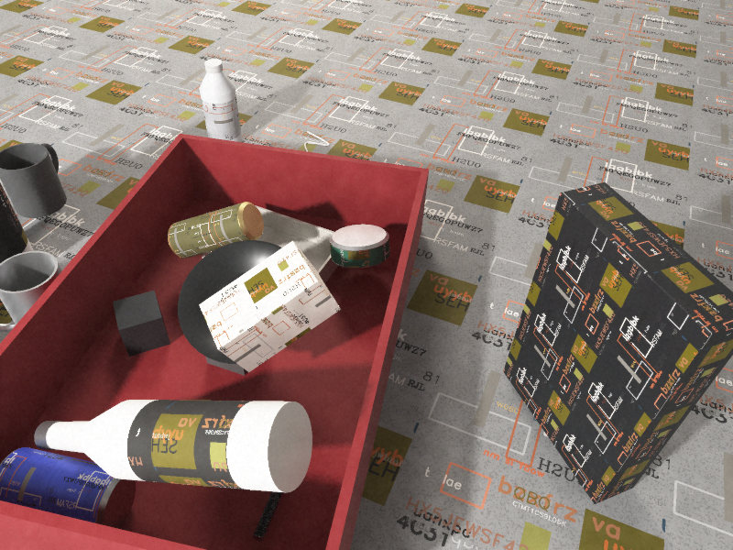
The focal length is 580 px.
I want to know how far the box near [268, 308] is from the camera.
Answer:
About 616 mm
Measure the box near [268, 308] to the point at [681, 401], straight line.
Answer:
About 401 mm
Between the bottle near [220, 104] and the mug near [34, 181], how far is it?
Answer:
About 336 mm
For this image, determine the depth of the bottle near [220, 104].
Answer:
About 1058 mm
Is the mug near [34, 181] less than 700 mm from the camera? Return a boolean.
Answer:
False
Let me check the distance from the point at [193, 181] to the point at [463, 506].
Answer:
About 663 mm
